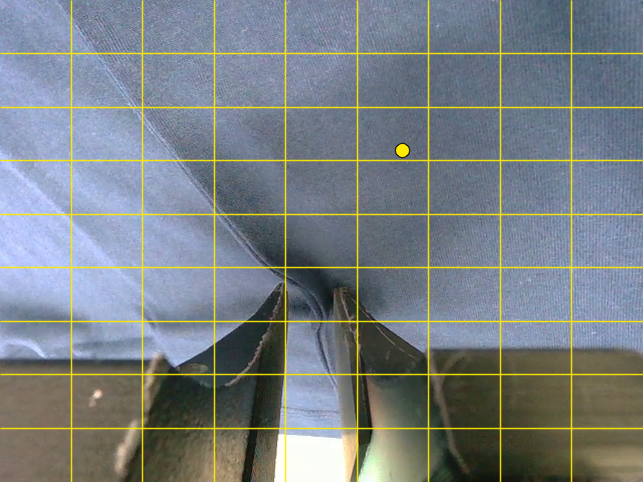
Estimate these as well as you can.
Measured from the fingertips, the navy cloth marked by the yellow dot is 0.065 m away.
